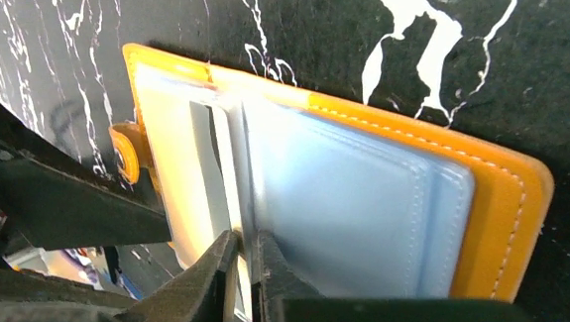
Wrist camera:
Determine whether the surface at (298,168) or the surface at (209,182) is closer to the camera.
Answer: The surface at (298,168) is in front.
Determine whether the surface at (478,161) or the surface at (280,196) is closer to the camera.
Answer: The surface at (478,161) is in front.
how far apart the surface at (478,161) and the surface at (209,182)
Answer: My estimate is 9.8 centimetres.
Give me the range from the camera to the surface at (513,100).
Answer: 8.1 centimetres, roughly.
Find the depth of the surface at (371,21).
Answer: It's 9.7 centimetres away.
What depth does the camera see the surface at (460,260) at?
Answer: The camera is 9.1 centimetres from the surface at (460,260).
how far away is the surface at (280,196) from the surface at (513,100)
Answer: About 6.9 centimetres.
